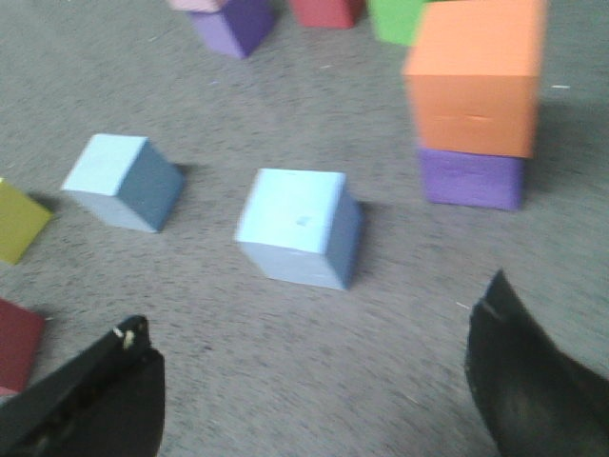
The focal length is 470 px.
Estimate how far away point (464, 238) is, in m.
0.322
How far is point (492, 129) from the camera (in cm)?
26.1
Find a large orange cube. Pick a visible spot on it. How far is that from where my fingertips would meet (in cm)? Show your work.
Where the fingertips would meet: at (313, 346), depth ≈ 11.7 cm
Large orange cube: at (472, 67), depth ≈ 23.8 cm
Forward = object depth − fingertip depth = 23.8 − 11.7 = 12.1 cm
Right of the fingertips ≈ 8.3 cm
Down from the fingertips ≈ -10.8 cm
Total distance = √(forward² + right² + down²) = √(12.1² + 8.3² + (-10.8)²) = 18.2 cm
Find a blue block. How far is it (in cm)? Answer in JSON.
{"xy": [121, 180], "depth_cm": 37.2}
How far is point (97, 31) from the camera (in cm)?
64.5
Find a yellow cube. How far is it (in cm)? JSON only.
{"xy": [24, 218], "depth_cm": 44.3}
